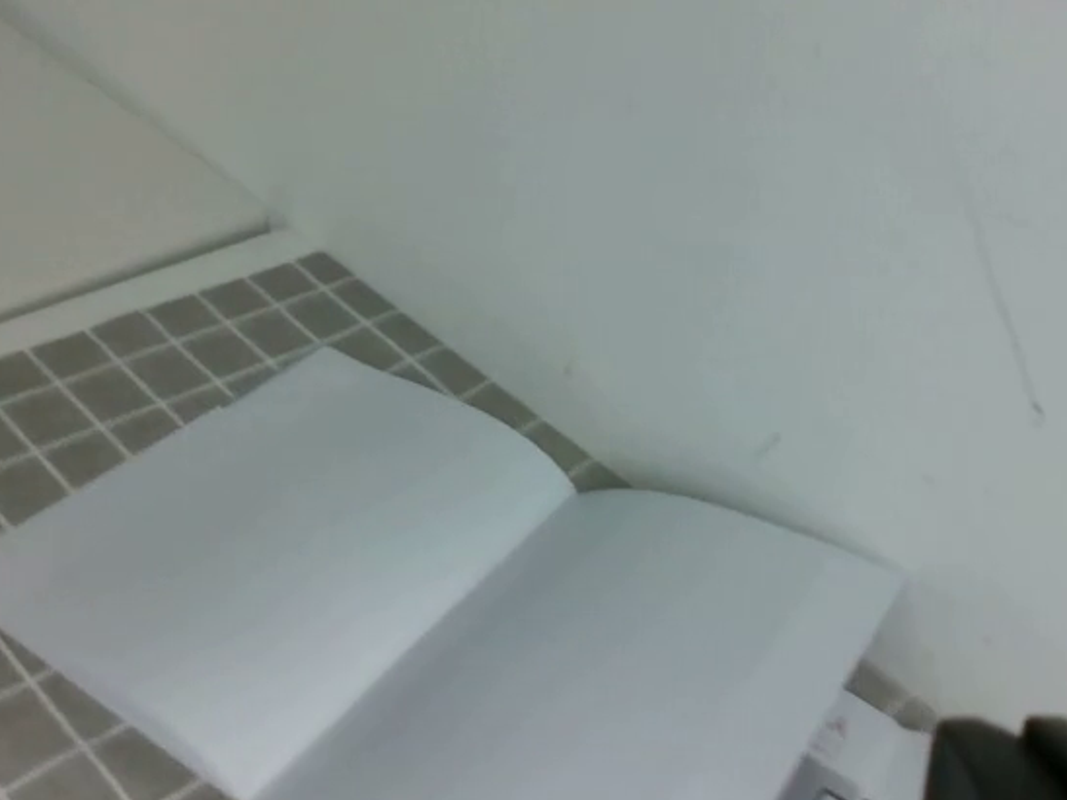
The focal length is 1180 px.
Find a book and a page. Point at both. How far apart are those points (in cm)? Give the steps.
Book: at (544, 695), depth ~ 55.1 cm
Page: at (238, 579), depth ~ 59.9 cm
Difference across the image ~ 16.3 cm
Depth difference = 59.9 - 55.1 = 4.8 cm
Total distance = sqrt(difference across the image**2 + depth difference**2) = sqrt(16.3**2 + 4.8**2) = 17.0 cm
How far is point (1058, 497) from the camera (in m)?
0.522
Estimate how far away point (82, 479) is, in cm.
62.8
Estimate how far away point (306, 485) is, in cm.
64.9
